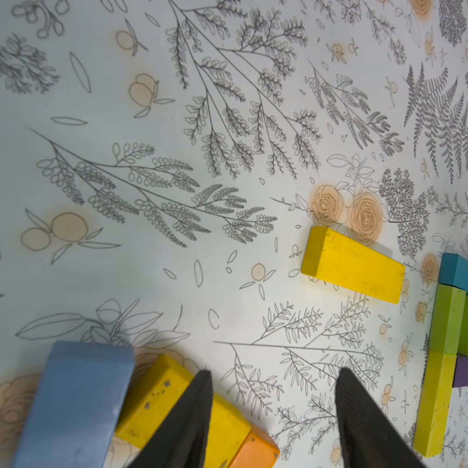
Q1. Verify: TCP axis passes within 3 cm of the orange block @ column 255, row 451. (yes/no)
A1. No.

Q2. Range to the orange block @ column 255, row 451? (in cm)
A2. Somewhere near 13.8 cm.

